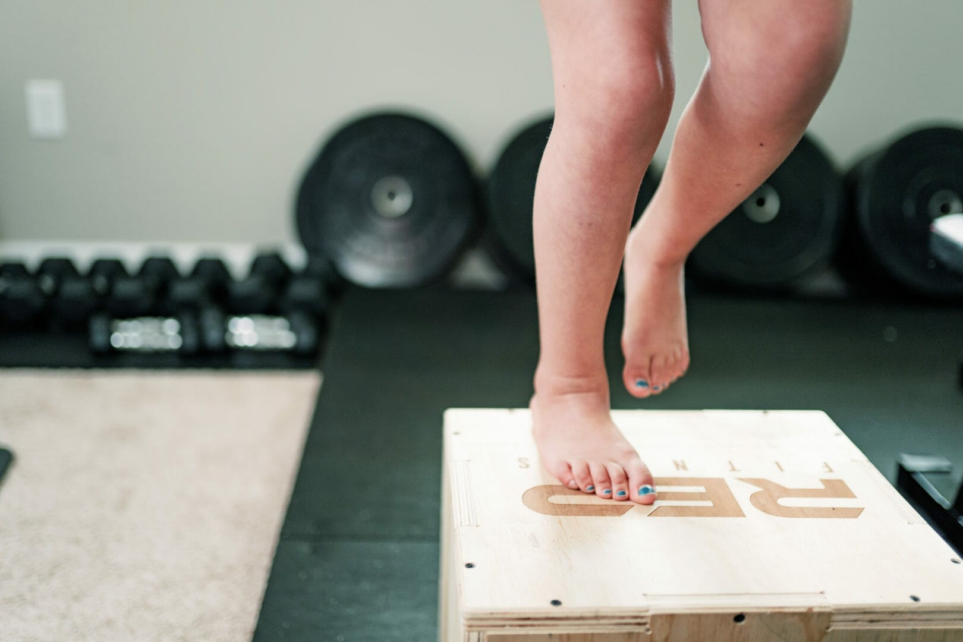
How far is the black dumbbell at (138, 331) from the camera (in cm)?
195.7
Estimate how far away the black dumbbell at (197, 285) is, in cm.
199.4
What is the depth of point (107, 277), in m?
2.088
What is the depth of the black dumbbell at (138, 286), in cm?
194.3
